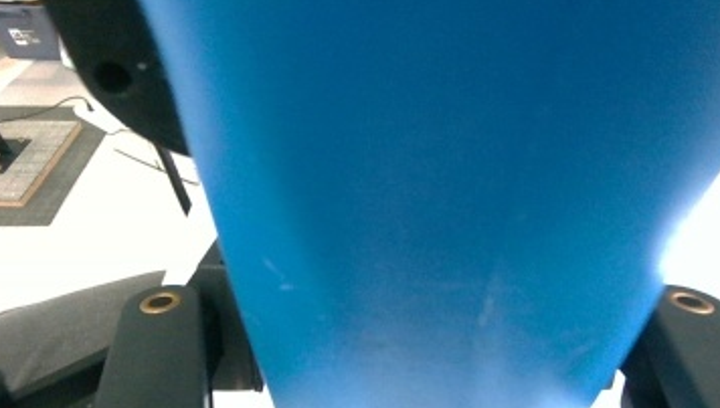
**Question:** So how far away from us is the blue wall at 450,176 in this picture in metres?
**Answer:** Approx. 0.043 m

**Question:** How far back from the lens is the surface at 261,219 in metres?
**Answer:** Approx. 0.049 m

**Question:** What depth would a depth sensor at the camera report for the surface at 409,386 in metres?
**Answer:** Approx. 0.066 m

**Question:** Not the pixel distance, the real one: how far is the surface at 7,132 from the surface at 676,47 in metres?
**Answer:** Approx. 1.902 m

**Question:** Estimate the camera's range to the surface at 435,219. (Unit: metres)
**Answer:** Approx. 0.046 m

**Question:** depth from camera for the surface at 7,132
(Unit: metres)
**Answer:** Approx. 1.467 m

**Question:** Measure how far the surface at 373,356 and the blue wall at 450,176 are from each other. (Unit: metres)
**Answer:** Approx. 0.031 m

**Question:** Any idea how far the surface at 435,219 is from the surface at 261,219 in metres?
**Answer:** Approx. 0.019 m

